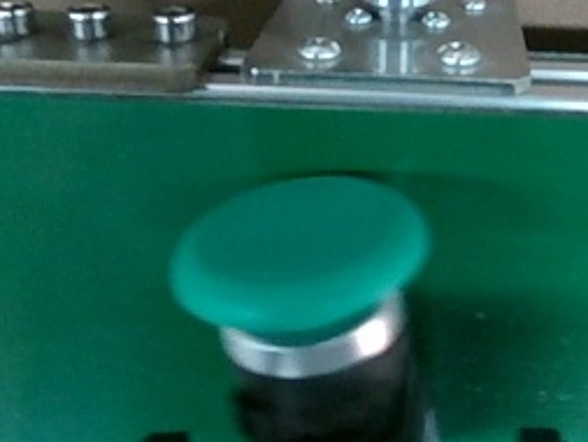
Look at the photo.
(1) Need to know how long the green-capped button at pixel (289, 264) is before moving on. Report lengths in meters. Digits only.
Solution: 0.042
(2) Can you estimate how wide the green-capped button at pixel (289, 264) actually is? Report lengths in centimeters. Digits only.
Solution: 2.9
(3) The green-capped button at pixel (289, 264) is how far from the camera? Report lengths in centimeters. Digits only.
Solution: 14.5
